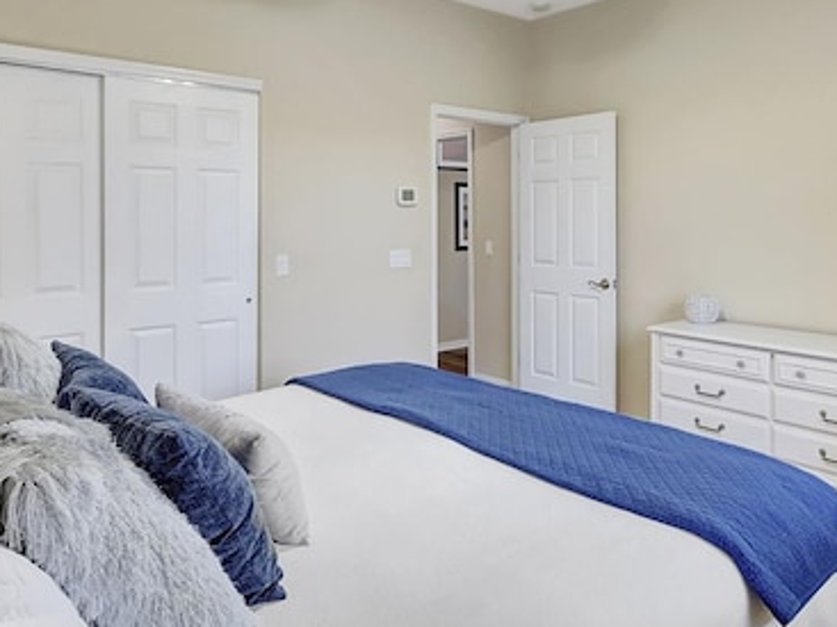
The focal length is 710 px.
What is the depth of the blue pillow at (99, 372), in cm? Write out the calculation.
Edge pixels: (59, 394), (148, 398)
Real span ≈ 21.8 cm
Apparent span = √((148 − 59)² + (398 − 394)²) = 89 px
Depth = focal length × real span ÷ apparent span = 710 × 21.8 ÷ 89 = 173.9 cm
